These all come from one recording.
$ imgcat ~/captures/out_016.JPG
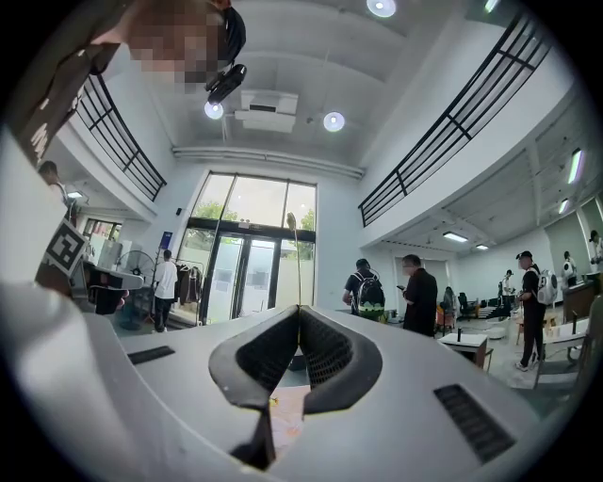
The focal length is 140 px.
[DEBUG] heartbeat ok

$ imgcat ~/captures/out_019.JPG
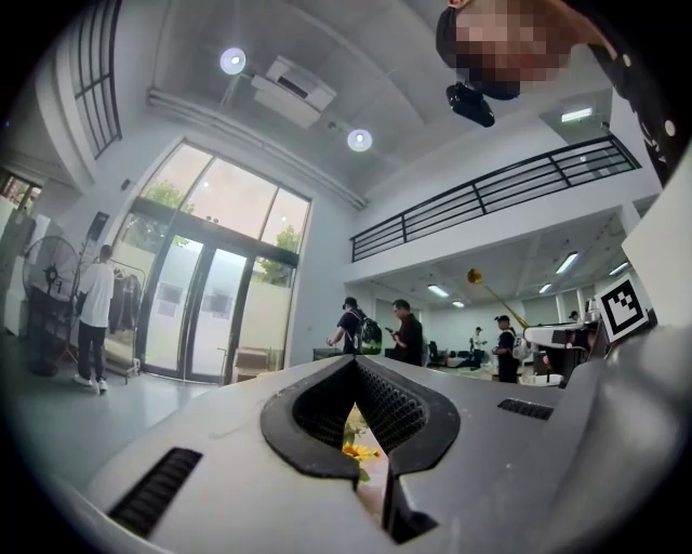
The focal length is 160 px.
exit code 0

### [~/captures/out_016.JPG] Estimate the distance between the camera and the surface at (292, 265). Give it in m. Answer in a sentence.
Along the camera's viewing axis, the surface at (292, 265) is 3.35 metres out.

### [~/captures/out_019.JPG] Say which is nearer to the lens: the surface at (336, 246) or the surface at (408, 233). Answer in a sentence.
Measured from the camera, the closer of the surface at (336, 246) and the surface at (408, 233) is the surface at (408, 233).

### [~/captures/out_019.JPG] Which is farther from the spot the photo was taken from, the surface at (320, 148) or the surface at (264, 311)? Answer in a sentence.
Of the surface at (320, 148) and the surface at (264, 311), the one sitting further away is the surface at (320, 148).

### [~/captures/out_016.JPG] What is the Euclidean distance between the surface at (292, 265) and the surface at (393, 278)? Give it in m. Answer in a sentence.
Measured point to point, the surface at (292, 265) and the surface at (393, 278) are 2.73 metres apart.

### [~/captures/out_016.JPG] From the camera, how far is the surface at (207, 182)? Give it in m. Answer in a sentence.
The surface at (207, 182) appears at a camera distance of 3.64 metres.

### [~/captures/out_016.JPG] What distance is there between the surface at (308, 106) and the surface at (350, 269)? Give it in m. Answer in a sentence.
In the real scene, the surface at (308, 106) and the surface at (350, 269) are separated by 4.45 metres, point to point.

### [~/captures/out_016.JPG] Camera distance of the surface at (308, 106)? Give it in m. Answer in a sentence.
From the lens, the surface at (308, 106) is about 3.04 metres away.

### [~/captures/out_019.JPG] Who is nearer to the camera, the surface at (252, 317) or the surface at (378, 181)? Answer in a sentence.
Out of the surface at (252, 317) and the surface at (378, 181), closest to the camera is the surface at (252, 317).

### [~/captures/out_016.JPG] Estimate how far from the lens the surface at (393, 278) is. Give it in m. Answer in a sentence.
The distance between the camera and the surface at (393, 278) comes out to 3.38 metres.

